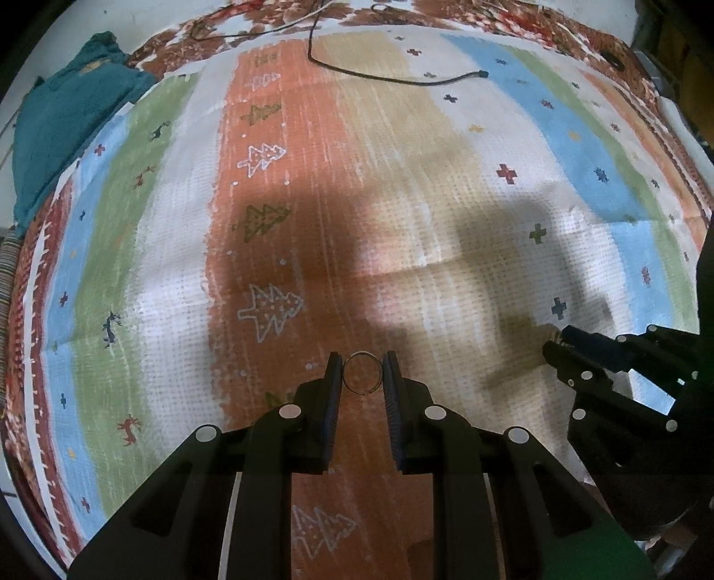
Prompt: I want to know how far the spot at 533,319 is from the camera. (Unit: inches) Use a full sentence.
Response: The estimated depth of the spot at 533,319 from the camera is 6.0 inches.

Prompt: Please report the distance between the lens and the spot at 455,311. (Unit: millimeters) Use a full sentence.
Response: The distance between the lens and the spot at 455,311 is 156 millimeters.

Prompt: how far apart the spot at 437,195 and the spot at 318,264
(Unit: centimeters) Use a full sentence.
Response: The straight-line distance between the spot at 437,195 and the spot at 318,264 is 9.4 centimeters.

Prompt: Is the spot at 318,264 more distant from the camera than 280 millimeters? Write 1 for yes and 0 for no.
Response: 0

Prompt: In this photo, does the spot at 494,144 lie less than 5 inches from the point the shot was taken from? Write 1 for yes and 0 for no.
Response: 0

